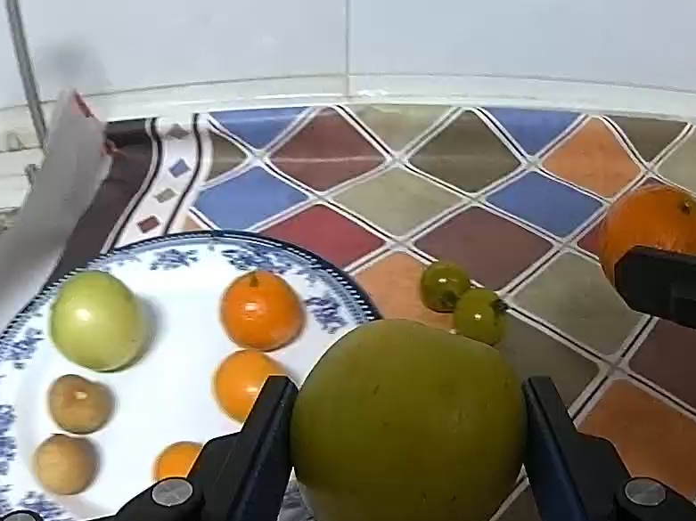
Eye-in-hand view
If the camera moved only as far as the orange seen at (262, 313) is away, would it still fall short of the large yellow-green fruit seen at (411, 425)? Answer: no
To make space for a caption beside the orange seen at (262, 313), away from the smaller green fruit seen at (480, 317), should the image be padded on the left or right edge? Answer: left
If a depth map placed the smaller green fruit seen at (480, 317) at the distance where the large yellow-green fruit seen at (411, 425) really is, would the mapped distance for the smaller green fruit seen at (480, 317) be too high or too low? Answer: too low
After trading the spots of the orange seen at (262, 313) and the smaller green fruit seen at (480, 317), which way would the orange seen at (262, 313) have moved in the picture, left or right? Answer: right
